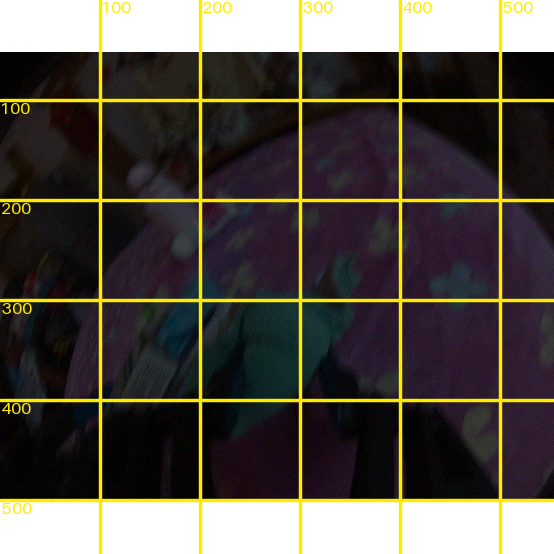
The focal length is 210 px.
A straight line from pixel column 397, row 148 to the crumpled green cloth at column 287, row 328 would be 30.3 cm long.
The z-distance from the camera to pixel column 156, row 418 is 6.3 cm.
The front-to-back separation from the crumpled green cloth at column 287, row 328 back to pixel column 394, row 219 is 6.0 cm.
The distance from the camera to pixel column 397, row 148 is 21.2 cm.
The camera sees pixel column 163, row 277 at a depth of 33.6 cm.
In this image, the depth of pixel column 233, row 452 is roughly 12.4 cm.
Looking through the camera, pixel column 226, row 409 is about 7.3 cm away.
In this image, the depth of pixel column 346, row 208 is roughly 19.5 cm.
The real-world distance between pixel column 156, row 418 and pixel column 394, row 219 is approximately 21.0 cm.
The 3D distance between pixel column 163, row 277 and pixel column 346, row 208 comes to 31.0 cm.
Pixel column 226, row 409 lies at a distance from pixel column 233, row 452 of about 8.8 cm.
